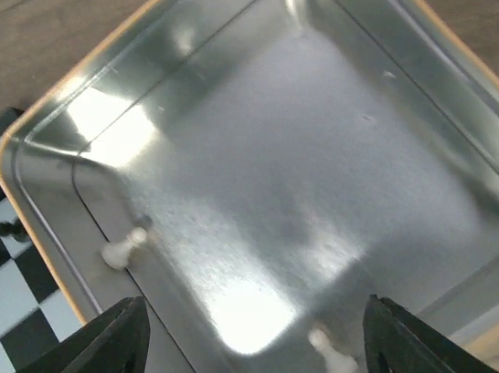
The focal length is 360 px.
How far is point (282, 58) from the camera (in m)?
0.194
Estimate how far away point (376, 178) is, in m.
0.180
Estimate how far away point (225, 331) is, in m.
0.187
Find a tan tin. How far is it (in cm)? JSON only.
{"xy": [51, 127], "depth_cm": 17.1}
